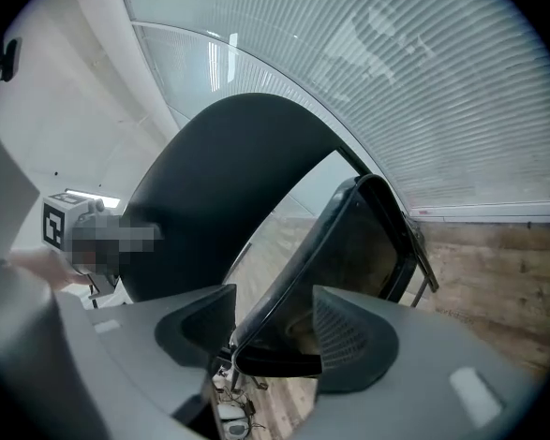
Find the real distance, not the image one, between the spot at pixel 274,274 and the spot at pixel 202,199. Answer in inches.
73.6 inches
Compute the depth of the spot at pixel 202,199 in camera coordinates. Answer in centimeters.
18.4 centimeters
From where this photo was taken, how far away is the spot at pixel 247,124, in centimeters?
17.9 centimeters
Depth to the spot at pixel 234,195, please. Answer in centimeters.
19.8 centimeters
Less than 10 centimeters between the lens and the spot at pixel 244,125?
nope
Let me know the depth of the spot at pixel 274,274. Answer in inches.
74.0 inches
